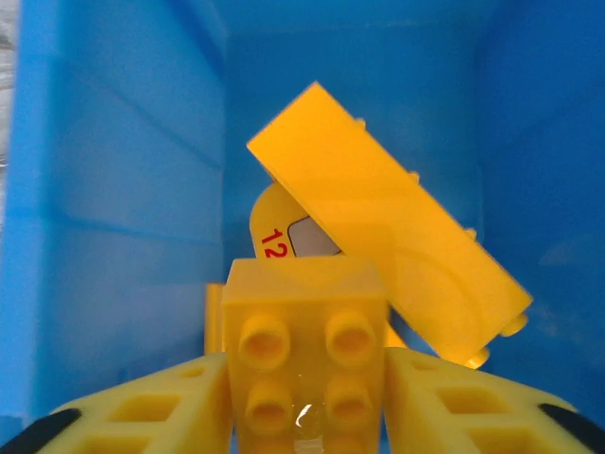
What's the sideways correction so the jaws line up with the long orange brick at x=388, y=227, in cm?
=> right: 2.5 cm
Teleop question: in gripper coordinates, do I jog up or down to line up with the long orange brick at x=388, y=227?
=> up
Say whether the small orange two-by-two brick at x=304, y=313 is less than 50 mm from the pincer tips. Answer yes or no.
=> yes
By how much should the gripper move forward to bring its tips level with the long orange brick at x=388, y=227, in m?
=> 0.034 m
